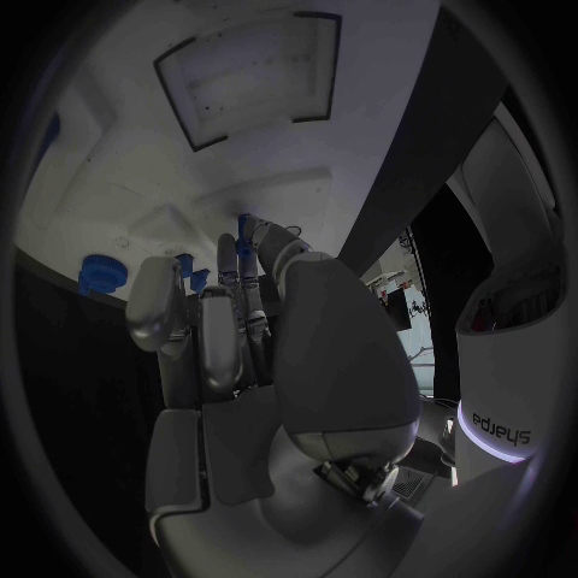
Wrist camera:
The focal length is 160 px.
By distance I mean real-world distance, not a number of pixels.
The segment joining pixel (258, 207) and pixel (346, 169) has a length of 76mm.
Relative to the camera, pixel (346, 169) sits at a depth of 112mm.
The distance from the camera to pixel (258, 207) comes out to 125mm.
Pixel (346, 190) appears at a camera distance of 134mm.
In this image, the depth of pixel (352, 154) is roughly 100mm.
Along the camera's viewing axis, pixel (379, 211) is 172mm out.
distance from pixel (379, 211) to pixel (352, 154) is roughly 99mm
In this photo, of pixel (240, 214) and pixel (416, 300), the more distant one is pixel (416, 300).
